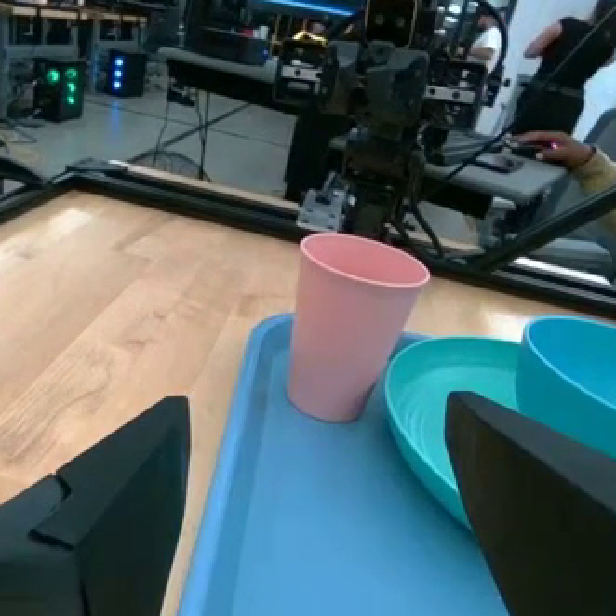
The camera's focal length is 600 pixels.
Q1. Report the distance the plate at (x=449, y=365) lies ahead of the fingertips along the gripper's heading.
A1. 0.321 m in the pointing direction.

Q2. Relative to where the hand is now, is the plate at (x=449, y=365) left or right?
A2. My answer: right.

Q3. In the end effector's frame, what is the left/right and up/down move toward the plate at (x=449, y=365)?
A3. Go 0.135 m right and 0.143 m down.

